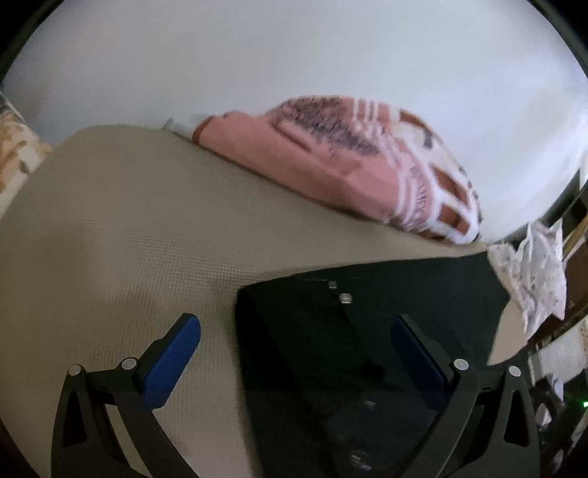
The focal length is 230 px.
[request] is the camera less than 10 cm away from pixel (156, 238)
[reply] Nope
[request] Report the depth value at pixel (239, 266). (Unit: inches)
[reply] 7.7 in
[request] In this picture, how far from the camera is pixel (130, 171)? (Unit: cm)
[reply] 20.1 cm
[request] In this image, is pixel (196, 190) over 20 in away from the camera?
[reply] Nope
